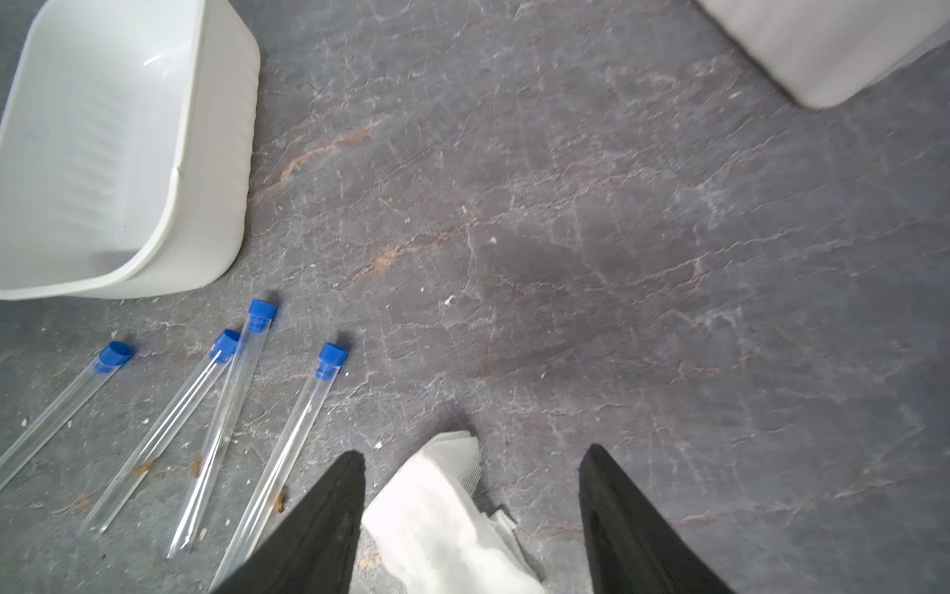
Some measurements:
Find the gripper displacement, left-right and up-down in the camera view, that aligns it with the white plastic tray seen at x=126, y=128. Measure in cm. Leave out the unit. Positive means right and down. [-31.2, -7.4]
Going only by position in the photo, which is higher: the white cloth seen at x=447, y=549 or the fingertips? the fingertips
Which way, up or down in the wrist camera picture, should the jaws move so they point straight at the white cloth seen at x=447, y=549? down
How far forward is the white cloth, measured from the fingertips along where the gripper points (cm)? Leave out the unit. 3.7
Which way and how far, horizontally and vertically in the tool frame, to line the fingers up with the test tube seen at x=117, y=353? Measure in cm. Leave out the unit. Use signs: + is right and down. [-26.4, 6.4]
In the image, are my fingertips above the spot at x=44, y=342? no
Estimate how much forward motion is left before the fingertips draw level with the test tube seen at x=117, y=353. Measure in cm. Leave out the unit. 13.7
